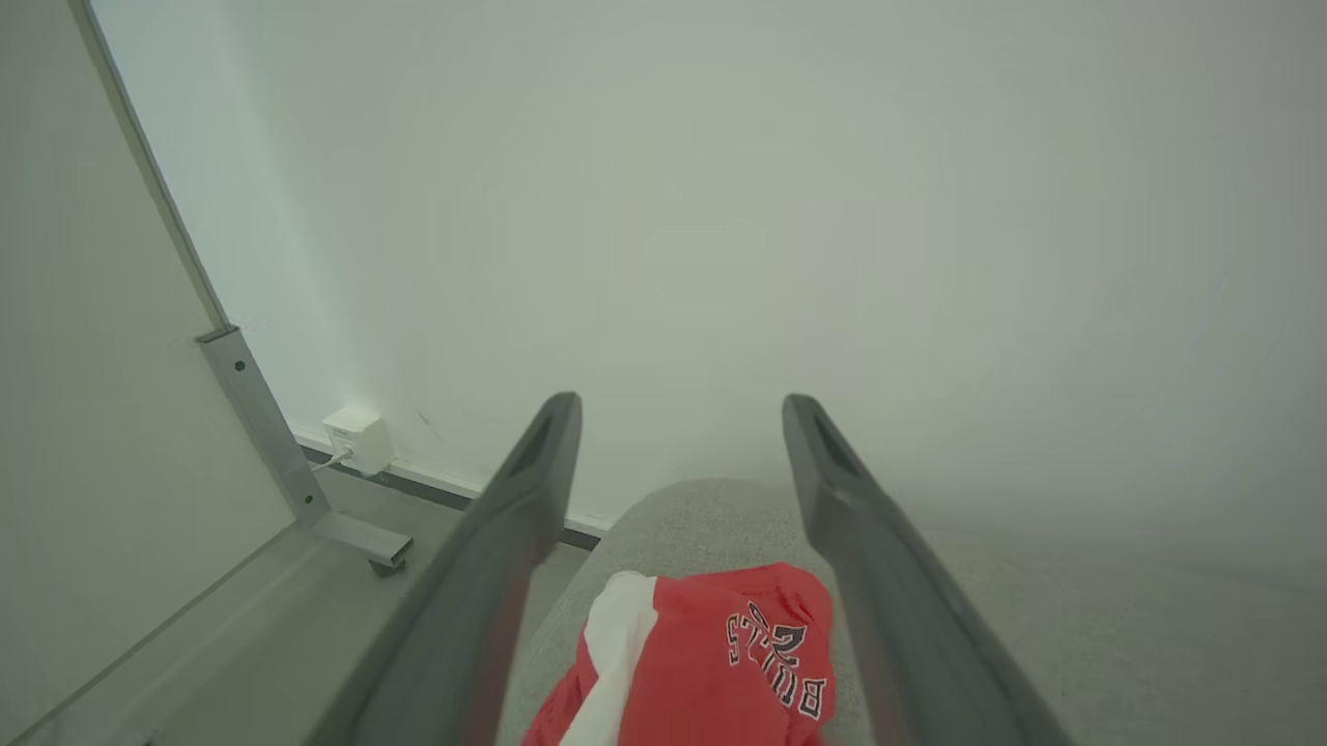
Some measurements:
Operator: Which half of the photo would a careless crop have to discard to lose the white wall plug, left or right?
Robot: left
Operator: Facing the lens head-on, would the white wall plug be off to your left or right?
Robot: right
